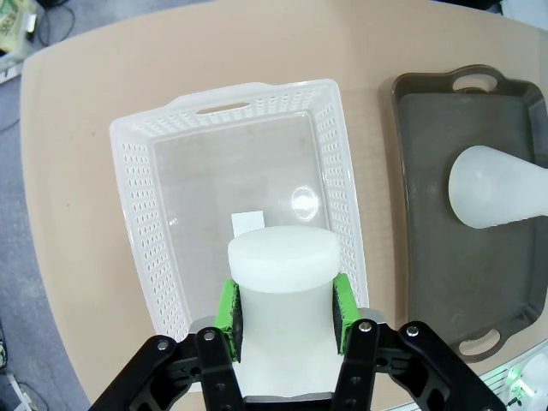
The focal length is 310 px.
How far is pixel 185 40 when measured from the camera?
0.312 m

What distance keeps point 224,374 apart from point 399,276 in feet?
1.059

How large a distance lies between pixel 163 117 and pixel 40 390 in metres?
1.945

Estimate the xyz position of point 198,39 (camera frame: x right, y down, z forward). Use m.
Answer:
(-0.087, -0.195, 0.313)

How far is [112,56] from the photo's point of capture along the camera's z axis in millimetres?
308

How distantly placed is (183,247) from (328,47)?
285 mm

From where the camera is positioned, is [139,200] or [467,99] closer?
[139,200]

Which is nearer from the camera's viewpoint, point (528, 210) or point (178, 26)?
point (528, 210)

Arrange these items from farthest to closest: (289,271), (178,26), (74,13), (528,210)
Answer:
(74,13), (178,26), (528,210), (289,271)

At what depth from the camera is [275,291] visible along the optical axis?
124 mm

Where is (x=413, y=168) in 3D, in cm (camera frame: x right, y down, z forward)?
(16.7, -5.0, 34.3)

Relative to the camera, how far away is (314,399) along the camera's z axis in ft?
0.261

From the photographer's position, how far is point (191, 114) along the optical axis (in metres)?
0.269

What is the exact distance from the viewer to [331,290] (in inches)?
5.31

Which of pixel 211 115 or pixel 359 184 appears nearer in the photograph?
pixel 211 115

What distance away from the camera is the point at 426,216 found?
0.351 metres

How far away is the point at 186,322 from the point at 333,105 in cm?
29.0

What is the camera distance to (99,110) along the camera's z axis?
316 mm

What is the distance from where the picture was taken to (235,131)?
1.078 feet

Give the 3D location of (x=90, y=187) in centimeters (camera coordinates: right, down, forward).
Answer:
(-21.9, -2.6, 32.7)

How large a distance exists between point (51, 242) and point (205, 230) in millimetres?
215

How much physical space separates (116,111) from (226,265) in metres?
0.222

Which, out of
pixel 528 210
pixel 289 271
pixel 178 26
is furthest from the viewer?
pixel 178 26
